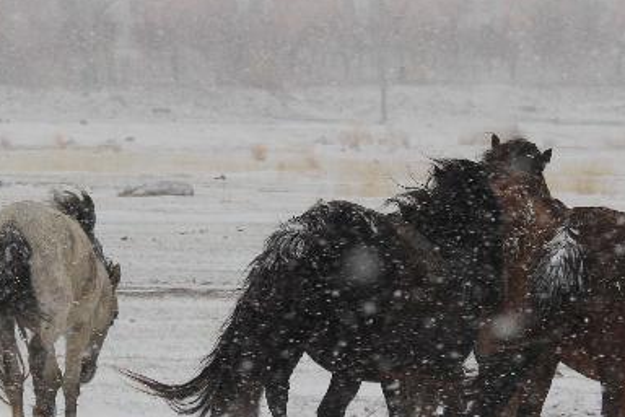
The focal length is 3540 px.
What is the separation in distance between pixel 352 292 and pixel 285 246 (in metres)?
0.38

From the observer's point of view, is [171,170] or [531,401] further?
[171,170]

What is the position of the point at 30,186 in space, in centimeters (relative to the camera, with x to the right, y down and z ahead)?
(-488, -38, 6111)

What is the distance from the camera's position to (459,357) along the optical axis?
54.9 ft

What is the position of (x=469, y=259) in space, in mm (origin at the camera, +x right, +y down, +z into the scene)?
(756, 247, 17038)

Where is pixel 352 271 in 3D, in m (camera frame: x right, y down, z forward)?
(0.19, 0.29, 16.41)

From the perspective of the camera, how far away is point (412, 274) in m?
16.6

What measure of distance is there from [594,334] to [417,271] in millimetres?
2094

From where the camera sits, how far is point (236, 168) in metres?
73.9

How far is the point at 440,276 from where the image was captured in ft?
54.9

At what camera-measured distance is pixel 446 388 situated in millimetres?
16726

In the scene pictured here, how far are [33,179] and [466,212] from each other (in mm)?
48304

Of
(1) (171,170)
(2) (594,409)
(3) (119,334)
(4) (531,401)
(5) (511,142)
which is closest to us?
(4) (531,401)

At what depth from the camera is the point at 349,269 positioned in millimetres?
16422

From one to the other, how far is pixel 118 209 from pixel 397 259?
119 ft

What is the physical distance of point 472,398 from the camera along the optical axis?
15.7 metres

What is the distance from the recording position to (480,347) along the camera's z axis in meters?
17.3

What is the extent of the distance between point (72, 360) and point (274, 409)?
4614 mm

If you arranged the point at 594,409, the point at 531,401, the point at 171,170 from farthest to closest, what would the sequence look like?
1. the point at 171,170
2. the point at 594,409
3. the point at 531,401

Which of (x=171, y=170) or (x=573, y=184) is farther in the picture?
(x=171, y=170)

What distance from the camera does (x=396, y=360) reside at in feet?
54.1

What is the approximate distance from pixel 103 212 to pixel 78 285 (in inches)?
1222

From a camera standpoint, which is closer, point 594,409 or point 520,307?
point 520,307
